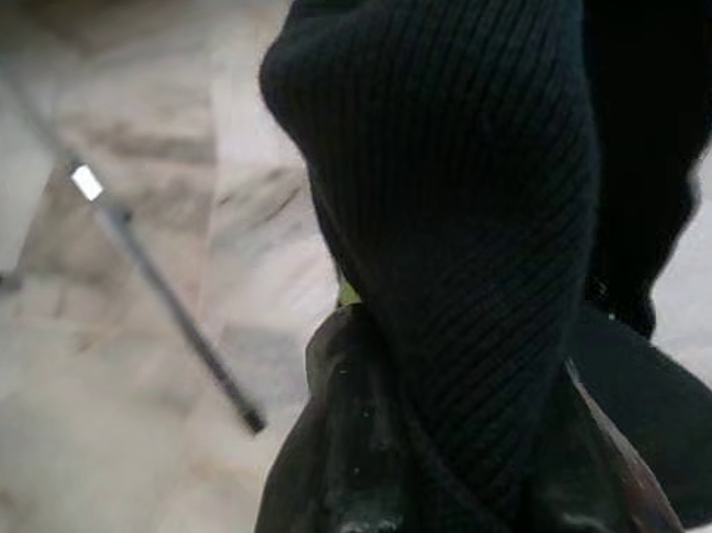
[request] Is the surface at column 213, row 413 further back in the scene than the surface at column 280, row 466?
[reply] Yes
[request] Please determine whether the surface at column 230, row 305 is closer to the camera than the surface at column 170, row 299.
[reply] No
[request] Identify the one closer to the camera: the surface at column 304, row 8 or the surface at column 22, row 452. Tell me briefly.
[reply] The surface at column 304, row 8, it seems.
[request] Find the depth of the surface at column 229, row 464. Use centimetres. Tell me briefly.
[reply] The depth is 76.1 centimetres.
